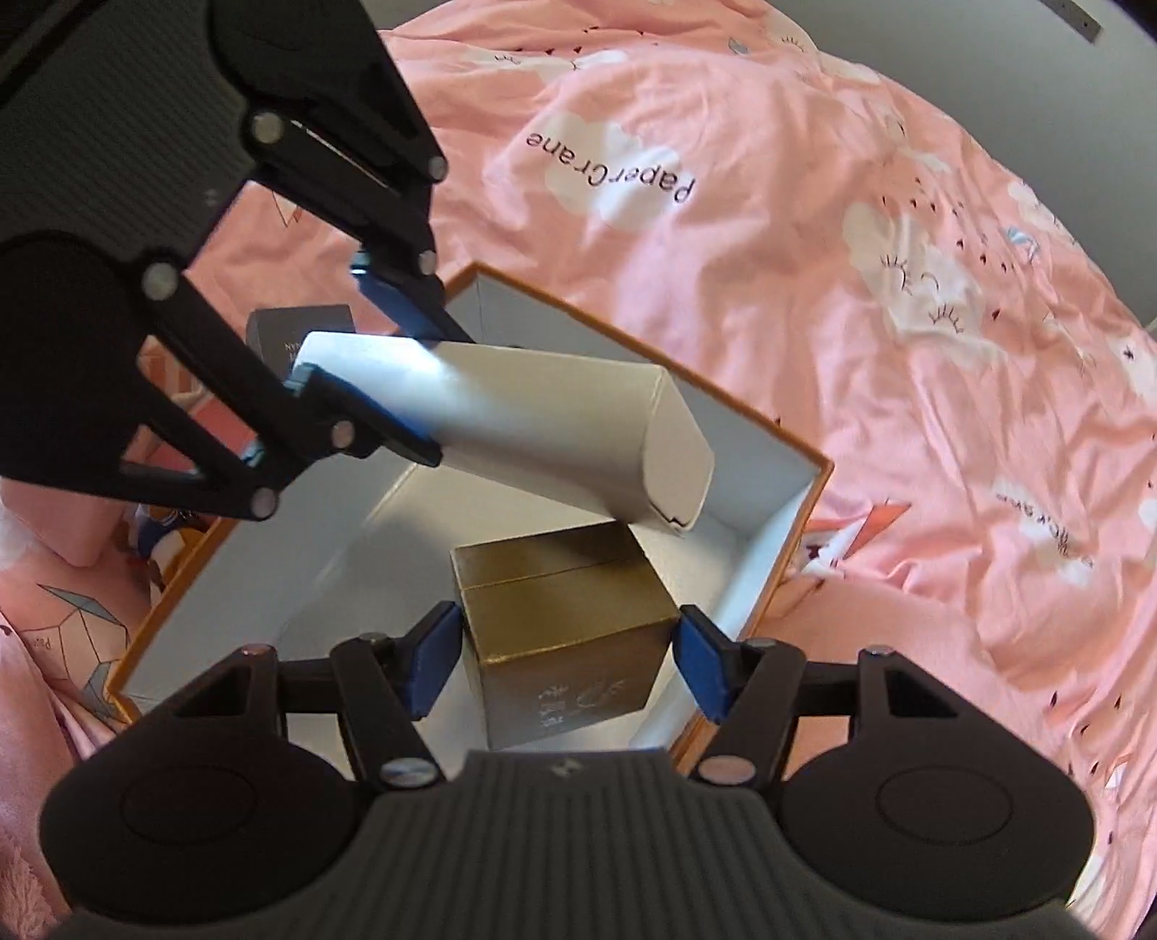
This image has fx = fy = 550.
**Question:** If the robot picked up the gold box located at (x=572, y=614), would it need to carry it left or right to reach the orange-rimmed box located at (x=351, y=556)?
**Answer:** left

**Question:** Considering only width, is the gold box located at (x=572, y=614) narrow enough to pass between fingers opened to 3cm? True or false?
**Answer:** false

**Question:** If the orange-rimmed box located at (x=351, y=556) were slid to the dark small box located at (x=275, y=331), which way would it move in the image, down or up?
**Answer:** up

**Question:** Keeping the gold box located at (x=572, y=614) where it is, which way must the dark small box located at (x=275, y=331) be moved to reach it, right or left?
**Answer:** right

**Question:** When the gold box located at (x=572, y=614) is moved to the dark small box located at (x=275, y=331), is the motion up or down in the image?
**Answer:** up

**Question:** The gold box located at (x=572, y=614) is fixed. To meet it, should the orange-rimmed box located at (x=351, y=556) go farther from the camera or closer to the camera? Reply with one of those two words.
**Answer:** closer

